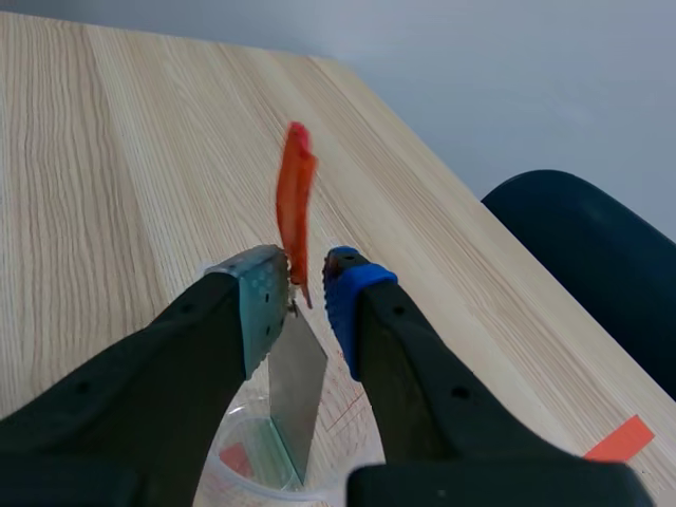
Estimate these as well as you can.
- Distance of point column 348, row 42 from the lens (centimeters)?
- 68.3 centimeters.
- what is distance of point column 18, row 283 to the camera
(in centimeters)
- 25.6 centimeters.
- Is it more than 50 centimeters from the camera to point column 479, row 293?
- Nope.
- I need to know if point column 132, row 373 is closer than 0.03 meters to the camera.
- Nope.
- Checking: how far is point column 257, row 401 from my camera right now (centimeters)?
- 25.0 centimeters.
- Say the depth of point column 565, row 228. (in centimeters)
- 48.4 centimeters.
